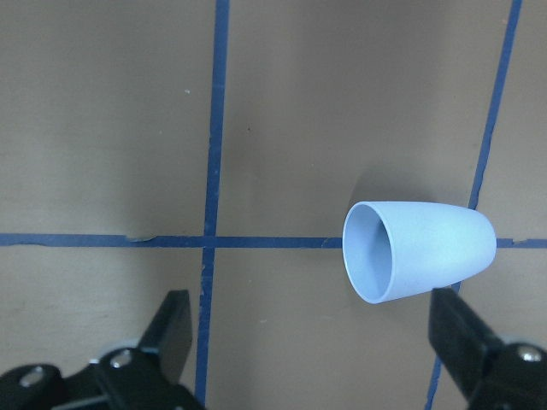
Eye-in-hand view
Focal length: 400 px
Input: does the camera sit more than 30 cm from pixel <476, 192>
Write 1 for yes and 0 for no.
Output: 1
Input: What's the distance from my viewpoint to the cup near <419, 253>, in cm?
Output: 28.7 cm
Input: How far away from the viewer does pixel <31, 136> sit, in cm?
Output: 28.0 cm
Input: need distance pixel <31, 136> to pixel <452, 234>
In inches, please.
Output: 12.4 in
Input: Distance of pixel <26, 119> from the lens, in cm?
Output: 27.7 cm
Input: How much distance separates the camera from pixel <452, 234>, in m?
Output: 0.306 m
